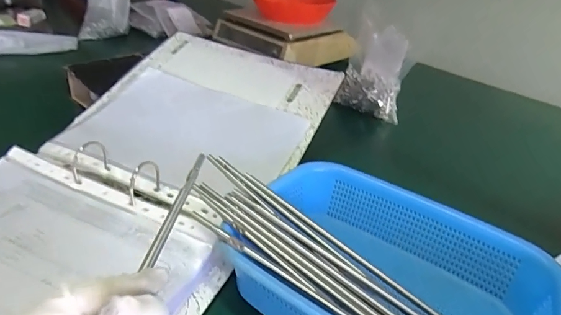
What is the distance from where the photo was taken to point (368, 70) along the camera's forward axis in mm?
803

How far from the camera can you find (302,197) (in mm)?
478

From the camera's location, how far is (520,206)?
38.32 inches

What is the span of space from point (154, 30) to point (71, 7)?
0.970ft

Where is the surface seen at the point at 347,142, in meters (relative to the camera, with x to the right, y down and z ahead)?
(0.144, -0.033, 0.837)

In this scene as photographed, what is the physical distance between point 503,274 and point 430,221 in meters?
0.085

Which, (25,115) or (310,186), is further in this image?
(25,115)

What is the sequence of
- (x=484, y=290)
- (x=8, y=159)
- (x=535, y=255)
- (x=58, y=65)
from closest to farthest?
(x=535, y=255)
(x=484, y=290)
(x=8, y=159)
(x=58, y=65)

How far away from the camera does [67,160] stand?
51.6 cm

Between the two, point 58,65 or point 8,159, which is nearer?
point 8,159

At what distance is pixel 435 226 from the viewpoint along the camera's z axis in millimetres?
434

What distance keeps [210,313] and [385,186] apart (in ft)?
0.781

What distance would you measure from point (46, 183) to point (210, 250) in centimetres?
22.0

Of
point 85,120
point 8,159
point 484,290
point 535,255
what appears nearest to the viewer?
point 535,255

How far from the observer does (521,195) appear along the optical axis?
96.8 centimetres

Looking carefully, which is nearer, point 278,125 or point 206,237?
point 206,237

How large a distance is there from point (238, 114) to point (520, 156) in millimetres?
737

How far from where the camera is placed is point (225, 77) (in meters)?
0.729

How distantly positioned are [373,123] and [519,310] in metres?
0.460

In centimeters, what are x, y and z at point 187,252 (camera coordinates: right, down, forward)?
(-9.6, 9.8, 40.3)

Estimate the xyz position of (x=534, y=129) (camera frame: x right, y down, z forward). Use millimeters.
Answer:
(597, -65, 920)

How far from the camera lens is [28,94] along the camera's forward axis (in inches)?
34.32

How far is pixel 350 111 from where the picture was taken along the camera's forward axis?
824mm
